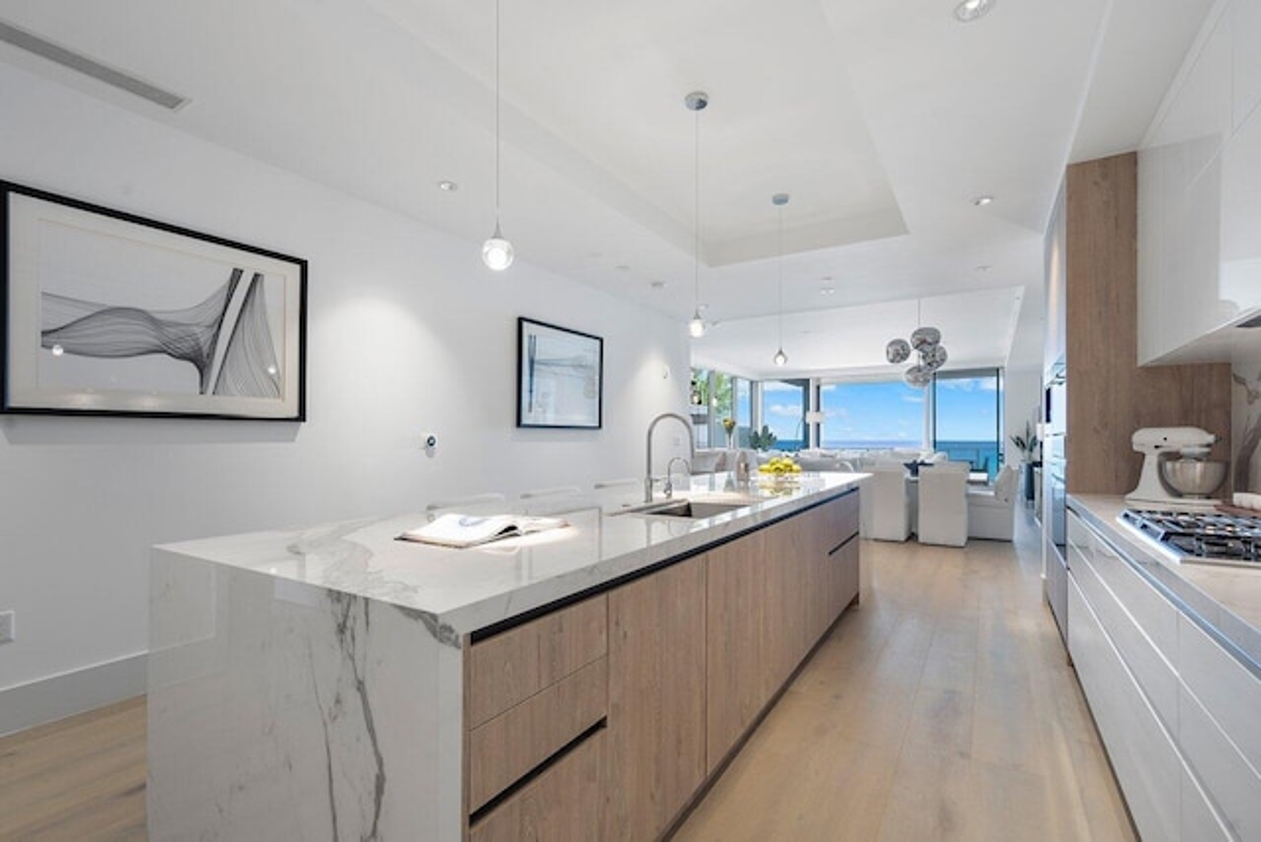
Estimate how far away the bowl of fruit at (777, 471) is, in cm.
370.0
